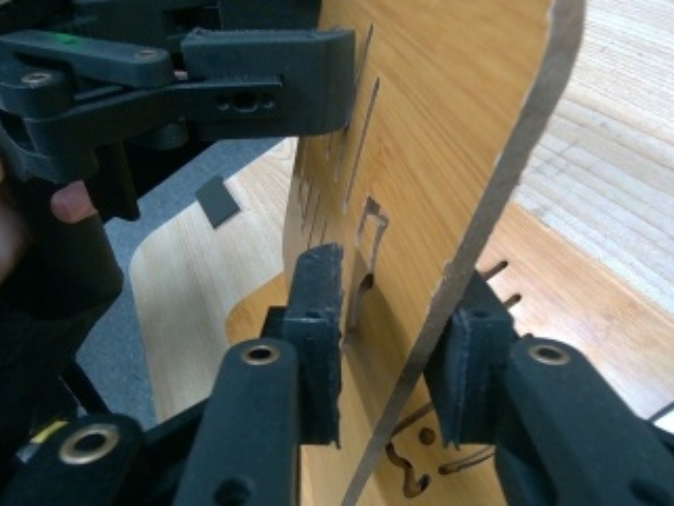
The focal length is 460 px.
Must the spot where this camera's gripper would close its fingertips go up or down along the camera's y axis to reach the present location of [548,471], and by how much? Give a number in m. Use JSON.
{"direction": "down", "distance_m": 0.020}

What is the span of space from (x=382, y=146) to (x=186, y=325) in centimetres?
19.9

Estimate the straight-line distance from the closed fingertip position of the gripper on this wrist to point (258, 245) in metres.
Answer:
0.158

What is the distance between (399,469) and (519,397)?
104 mm

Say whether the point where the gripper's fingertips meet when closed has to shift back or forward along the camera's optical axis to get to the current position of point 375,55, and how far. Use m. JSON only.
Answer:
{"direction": "back", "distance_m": 0.022}

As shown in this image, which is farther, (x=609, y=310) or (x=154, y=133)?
(x=609, y=310)

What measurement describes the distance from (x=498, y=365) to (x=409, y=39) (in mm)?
54

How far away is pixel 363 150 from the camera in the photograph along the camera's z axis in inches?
3.58

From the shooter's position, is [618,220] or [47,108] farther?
[618,220]

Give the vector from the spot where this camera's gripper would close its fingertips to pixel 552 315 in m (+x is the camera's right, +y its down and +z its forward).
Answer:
(0.067, 0.016, 0.050)

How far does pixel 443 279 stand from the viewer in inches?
2.50

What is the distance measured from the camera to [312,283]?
83mm

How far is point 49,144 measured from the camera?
89mm

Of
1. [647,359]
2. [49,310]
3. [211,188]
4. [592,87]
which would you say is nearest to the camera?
[647,359]

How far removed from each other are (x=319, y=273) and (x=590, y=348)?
112 millimetres

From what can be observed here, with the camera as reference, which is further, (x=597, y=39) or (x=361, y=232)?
(x=597, y=39)

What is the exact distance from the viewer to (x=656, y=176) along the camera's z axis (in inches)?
7.30

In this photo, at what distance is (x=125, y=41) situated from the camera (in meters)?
0.154

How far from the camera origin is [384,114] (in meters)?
0.081

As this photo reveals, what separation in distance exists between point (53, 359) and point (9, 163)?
0.323 ft

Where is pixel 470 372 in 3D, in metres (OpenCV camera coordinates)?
(0.021, 0.019, 0.073)

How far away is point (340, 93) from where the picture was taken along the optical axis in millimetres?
96

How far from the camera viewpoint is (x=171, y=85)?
0.101 meters

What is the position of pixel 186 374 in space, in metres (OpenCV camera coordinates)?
(-0.075, 0.060, 0.227)

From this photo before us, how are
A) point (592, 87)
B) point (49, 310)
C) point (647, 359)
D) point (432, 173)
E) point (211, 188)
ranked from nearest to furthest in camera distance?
point (432, 173) < point (647, 359) < point (49, 310) < point (592, 87) < point (211, 188)

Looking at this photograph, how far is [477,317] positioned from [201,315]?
202 mm

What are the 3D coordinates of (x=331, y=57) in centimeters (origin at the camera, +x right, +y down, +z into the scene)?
(-0.1, -4.5, 10.4)
